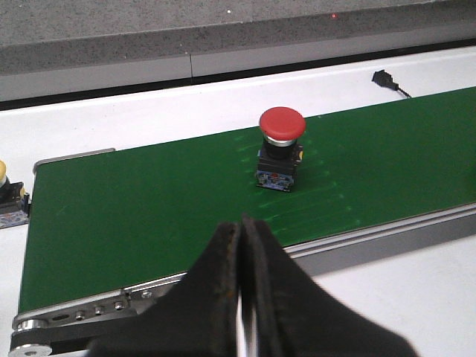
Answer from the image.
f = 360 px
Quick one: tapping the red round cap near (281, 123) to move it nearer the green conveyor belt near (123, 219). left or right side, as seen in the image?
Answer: right
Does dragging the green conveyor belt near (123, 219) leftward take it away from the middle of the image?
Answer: yes
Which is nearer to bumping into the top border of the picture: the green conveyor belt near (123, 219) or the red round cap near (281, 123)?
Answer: the red round cap
